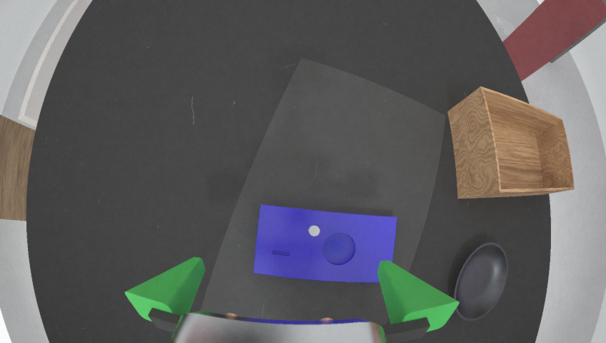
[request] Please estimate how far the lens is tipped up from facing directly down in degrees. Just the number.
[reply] 10
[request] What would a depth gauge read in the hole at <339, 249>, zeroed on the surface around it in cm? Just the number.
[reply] 0.7
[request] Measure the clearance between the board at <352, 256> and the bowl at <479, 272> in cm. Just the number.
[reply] 8.8
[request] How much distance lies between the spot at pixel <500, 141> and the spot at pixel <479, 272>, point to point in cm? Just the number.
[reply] 19.3
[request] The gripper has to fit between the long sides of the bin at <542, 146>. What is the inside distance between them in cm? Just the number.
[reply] 11.0
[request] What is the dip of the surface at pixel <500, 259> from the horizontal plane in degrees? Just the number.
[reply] 47
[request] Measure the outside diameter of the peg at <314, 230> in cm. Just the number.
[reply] 1.0
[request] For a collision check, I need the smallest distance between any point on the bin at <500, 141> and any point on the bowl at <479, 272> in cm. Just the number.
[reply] 5.8
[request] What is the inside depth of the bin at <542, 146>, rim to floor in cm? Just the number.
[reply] 6.9
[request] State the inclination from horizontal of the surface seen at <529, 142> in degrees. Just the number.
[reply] 0
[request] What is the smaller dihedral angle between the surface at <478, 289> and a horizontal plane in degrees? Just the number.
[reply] 0
